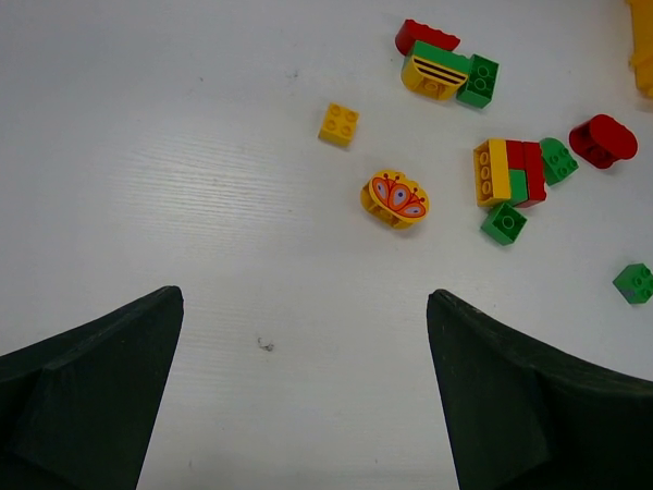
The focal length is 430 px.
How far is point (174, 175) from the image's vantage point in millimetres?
394

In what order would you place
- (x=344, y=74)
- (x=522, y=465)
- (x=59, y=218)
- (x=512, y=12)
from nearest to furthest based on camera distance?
(x=522, y=465), (x=59, y=218), (x=344, y=74), (x=512, y=12)

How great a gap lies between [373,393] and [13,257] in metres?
0.340

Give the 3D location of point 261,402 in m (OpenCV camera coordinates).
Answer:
(-0.058, 0.140, 0.375)

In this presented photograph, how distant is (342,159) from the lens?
0.431 m

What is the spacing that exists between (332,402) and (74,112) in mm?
358

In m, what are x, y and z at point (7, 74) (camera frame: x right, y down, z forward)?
(-0.293, -0.156, 0.380)

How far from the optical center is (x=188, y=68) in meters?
0.415

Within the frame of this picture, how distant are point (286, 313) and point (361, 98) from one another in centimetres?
23.5

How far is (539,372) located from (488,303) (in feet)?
1.257

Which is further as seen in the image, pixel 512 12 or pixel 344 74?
pixel 512 12

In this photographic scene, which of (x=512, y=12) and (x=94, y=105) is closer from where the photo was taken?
(x=94, y=105)

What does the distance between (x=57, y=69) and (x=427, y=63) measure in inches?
14.09

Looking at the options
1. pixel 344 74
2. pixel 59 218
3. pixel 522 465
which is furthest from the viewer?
pixel 344 74

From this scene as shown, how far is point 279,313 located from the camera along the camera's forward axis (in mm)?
391

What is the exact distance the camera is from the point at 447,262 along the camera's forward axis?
1.427 feet

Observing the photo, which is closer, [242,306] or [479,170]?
[242,306]

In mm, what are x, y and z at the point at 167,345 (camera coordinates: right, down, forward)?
(-51, 32, 135)

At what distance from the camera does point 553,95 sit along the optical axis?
19.68 inches

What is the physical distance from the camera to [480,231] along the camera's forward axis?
449 millimetres

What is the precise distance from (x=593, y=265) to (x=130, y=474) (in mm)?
501

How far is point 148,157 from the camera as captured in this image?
15.42 inches

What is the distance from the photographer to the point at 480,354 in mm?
99
